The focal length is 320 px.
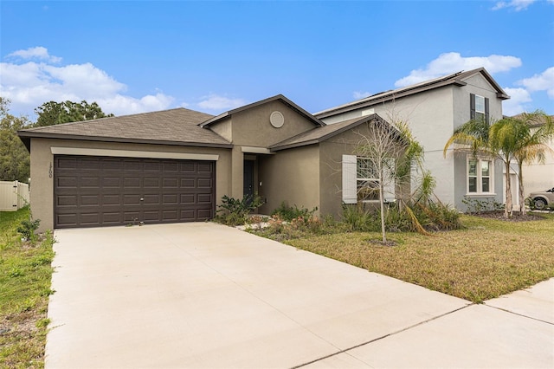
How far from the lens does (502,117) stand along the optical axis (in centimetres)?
1741

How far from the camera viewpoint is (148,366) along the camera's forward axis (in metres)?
2.63

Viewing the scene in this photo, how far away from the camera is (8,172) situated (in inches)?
1061

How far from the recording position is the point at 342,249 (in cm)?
718

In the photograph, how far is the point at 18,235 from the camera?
9.20 meters

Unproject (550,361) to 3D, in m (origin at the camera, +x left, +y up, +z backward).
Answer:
(-2.37, -1.53, -2.74)

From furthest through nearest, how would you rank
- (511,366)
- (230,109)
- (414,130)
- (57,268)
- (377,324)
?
(414,130) > (230,109) > (57,268) > (377,324) > (511,366)

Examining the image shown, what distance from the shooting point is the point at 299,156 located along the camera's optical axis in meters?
11.9

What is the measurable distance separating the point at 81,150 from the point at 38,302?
722 centimetres

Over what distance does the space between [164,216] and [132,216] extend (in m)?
1.05

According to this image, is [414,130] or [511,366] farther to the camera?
[414,130]

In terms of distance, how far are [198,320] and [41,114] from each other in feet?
120

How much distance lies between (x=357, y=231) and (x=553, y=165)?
1862cm

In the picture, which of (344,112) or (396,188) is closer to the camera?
(396,188)

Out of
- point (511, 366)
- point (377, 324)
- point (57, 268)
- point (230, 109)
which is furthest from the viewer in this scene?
point (230, 109)

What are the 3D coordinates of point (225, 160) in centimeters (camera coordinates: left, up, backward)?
(201, 93, -1234)

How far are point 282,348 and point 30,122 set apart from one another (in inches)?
1466

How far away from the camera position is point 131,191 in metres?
10.8

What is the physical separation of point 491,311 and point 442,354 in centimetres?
146

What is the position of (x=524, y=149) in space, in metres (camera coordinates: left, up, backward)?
(-10.52, 1.49, -13.45)

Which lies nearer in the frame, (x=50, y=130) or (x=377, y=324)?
(x=377, y=324)

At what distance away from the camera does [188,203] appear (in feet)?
38.5

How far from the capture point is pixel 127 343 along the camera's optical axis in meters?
3.04
